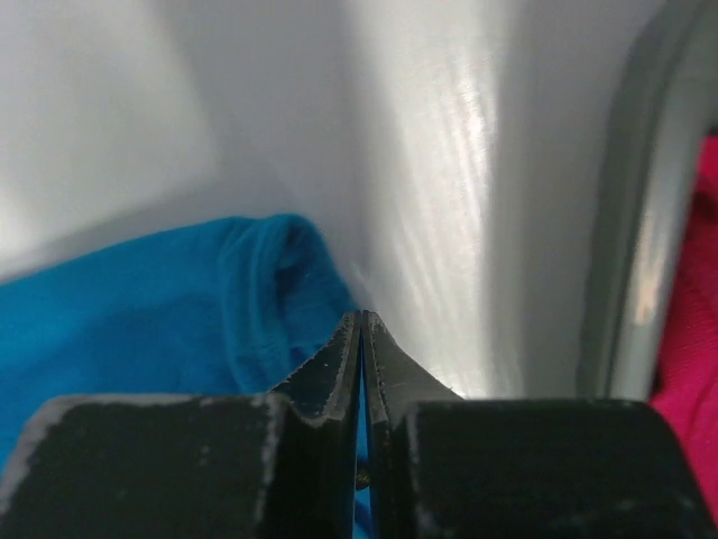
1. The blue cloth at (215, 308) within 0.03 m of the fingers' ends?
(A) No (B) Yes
(A) No
